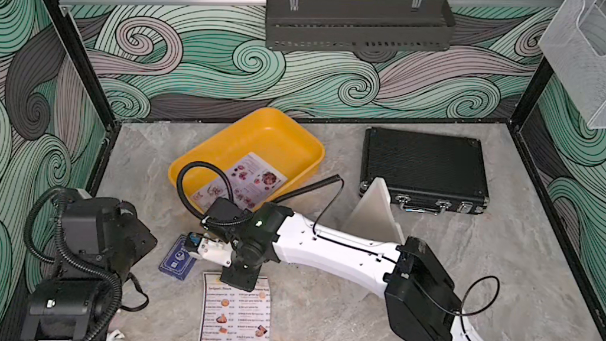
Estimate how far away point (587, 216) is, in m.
0.992
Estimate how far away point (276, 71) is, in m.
1.163
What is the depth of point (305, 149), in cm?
113.6
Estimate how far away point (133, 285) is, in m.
0.613
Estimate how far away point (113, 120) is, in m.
1.258
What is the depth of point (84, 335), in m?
0.435
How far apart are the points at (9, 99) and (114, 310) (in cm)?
58.9
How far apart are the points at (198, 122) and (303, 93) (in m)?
0.319
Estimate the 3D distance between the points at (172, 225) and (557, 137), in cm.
99.5
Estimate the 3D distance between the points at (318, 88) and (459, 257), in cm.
57.1
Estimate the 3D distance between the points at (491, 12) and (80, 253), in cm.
100.2
